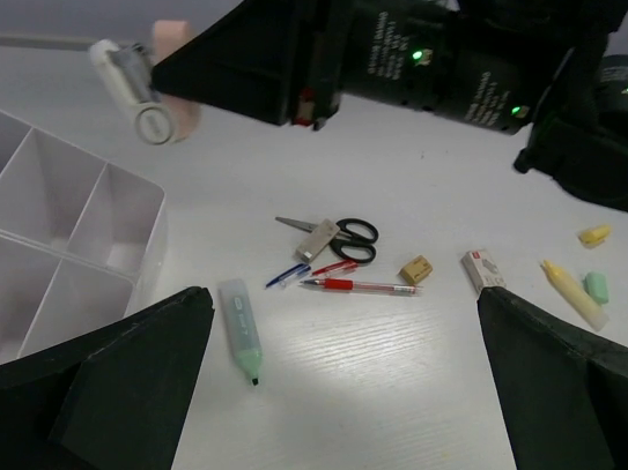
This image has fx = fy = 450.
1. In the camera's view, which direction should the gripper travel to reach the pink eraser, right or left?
Left
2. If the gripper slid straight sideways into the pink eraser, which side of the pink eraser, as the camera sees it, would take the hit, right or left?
Right
